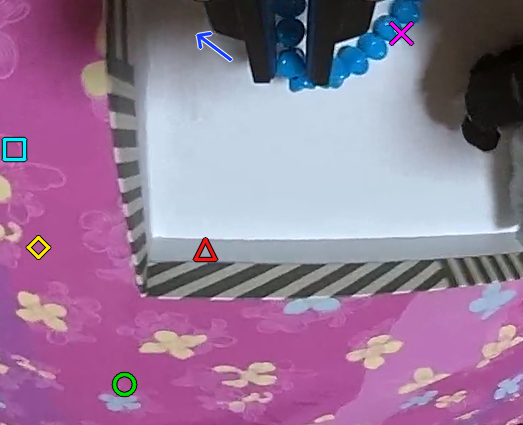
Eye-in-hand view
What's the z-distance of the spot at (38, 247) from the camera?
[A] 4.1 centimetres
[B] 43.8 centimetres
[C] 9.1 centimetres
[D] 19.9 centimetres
D
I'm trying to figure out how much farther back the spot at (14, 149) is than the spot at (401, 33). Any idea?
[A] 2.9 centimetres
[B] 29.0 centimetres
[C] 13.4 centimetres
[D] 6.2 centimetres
A
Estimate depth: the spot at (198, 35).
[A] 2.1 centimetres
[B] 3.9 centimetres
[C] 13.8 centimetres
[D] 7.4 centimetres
C
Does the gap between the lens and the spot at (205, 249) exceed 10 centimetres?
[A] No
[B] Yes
B
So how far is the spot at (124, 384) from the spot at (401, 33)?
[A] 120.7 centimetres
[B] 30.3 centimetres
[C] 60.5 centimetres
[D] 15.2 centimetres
B
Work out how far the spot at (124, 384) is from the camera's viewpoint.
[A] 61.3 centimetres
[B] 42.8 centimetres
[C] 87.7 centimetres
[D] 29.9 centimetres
D
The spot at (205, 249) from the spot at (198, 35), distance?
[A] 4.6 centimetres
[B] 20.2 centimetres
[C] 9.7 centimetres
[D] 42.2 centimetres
C
